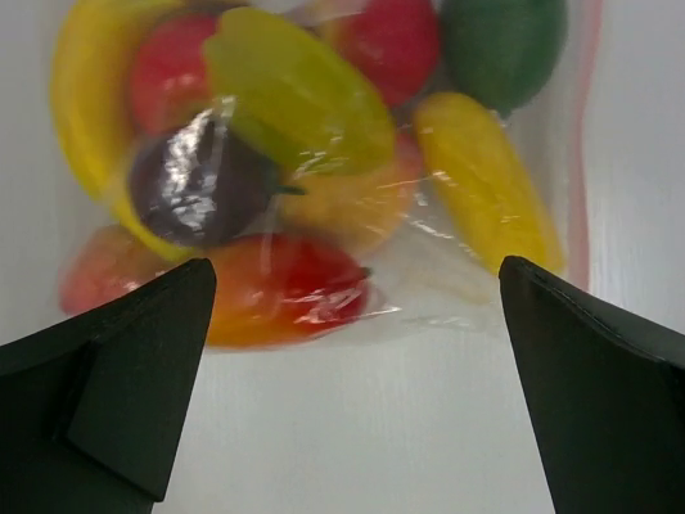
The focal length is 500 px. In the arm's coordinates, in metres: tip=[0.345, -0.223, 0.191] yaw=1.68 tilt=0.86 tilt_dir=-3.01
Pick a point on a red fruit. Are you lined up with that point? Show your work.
Red fruit: pixel (167, 76)
Going straight down, the gripper lands at: (364, 243)
Offset right in the picture ~ -0.097 m
Offset up in the picture ~ 0.084 m
Picture right, in the arm's axes = (cos(yaw), sin(yaw)) = (cos(1.68), sin(1.68)) = (-0.109, 0.994)
Picture up, in the arm's axes = (-sin(yaw), cos(yaw)) = (-0.994, -0.109)
Move = offset right * picture right + offset up * picture up = -0.097 * (-0.109, 0.994) + 0.084 * (-0.994, -0.109) = (-0.073, -0.106) m
New position = tip + move = (0.345, -0.223) + (-0.073, -0.106) = (0.272, -0.329) m
Length of the move = sqrt((-0.073)**2 + (-0.106)**2) = 0.129 m
Lined up (within 0.02 m)? 0.129 >= 0.02, so no
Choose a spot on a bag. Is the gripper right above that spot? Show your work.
Bag: pixel (355, 135)
Going straight down, the gripper lands at: (364, 243)
Offset right in the picture ~ -0.003 m
Offset up in the picture ~ 0.051 m
Picture right, in the arm's axes = (cos(yaw), sin(yaw)) = (cos(1.68), sin(1.68)) = (-0.109, 0.994)
Picture up, in the arm's axes = (-sin(yaw), cos(yaw)) = (-0.994, -0.109)
Move = offset right * picture right + offset up * picture up = -0.003 * (-0.109, 0.994) + 0.051 * (-0.994, -0.109) = (-0.050, -0.009) m
New position = tip + move = (0.345, -0.223) + (-0.050, -0.009) = (0.295, -0.232) m
Length of the move = sqrt((-0.050)**2 + (-0.009)**2) = 0.051 m
Lined up (within 0.02 m)? 0.051 >= 0.02, so no
